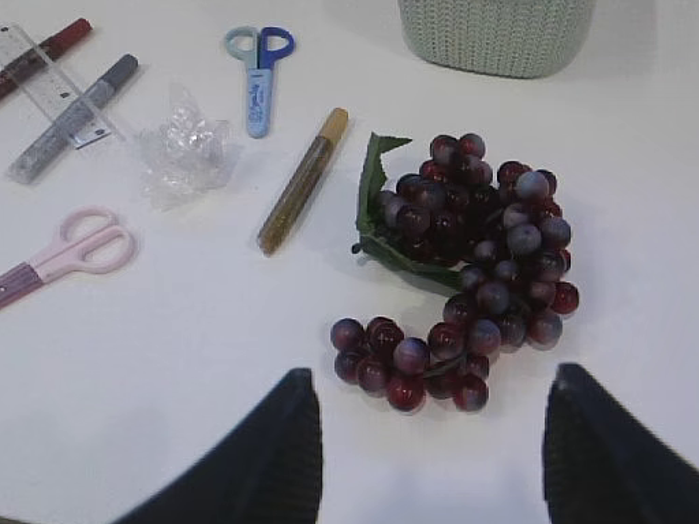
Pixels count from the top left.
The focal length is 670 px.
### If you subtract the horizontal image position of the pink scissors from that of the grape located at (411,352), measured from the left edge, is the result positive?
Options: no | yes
yes

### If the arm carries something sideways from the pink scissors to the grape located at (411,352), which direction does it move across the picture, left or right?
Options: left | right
right

